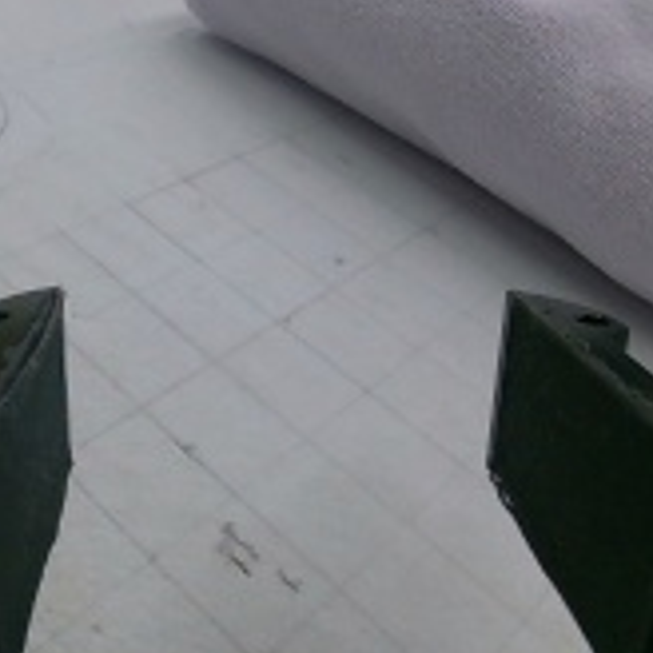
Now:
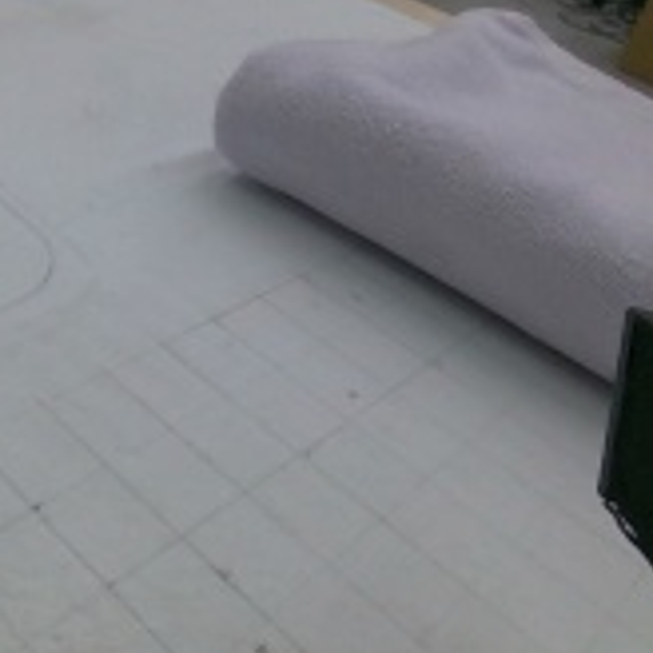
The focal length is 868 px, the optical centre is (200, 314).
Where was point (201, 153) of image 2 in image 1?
[172, 10]
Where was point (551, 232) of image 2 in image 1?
[564, 81]
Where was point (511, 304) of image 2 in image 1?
[516, 166]
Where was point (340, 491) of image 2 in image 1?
[321, 361]
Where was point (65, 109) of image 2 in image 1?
out of view
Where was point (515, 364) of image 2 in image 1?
[518, 232]
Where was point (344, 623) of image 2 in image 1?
[322, 500]
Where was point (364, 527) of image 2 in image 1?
[347, 399]
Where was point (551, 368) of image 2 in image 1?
[557, 237]
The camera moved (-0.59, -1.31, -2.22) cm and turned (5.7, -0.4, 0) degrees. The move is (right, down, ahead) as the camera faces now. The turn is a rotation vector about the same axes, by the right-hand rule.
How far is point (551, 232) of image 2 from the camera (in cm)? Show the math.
Same point in image 1: (564, 81)
Lens distortion: small
Corrected for the turn = (564, 81) rotated by (-5.7, 0.4, 0) degrees = (563, 171)
Parallax in y = 171 − 232 = -61 px
Pixels from centre = 171 − 314 = -143 px
Depth = (focal length × move down − pixels from centre × move ahead) ÷ parallax = (868 × (-1.31) − (-143) × (-2.22)) ÷ (-61) = (-1137.08 − 317.46) ÷ (-61) = -1454.54 ÷ (-61) = 23.8 cm
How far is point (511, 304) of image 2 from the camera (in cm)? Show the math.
Same point in image 1: (516, 166)
Lens distortion: small
Corrected for the turn = (516, 166) rotated by (-5.7, 0.4, 0) degrees = (519, 253)
Parallax in y = 253 − 304 = -51 px
Pixels from centre = 253 − 314 = -61 px
Depth = (focal length × move down − pixels from centre × move ahead) ÷ parallax = (868 × (-1.31) − (-61) × (-2.22)) ÷ (-51) = (-1137.08 − 135.42) ÷ (-51) = -1272.5 ÷ (-51) = 25.0 cm
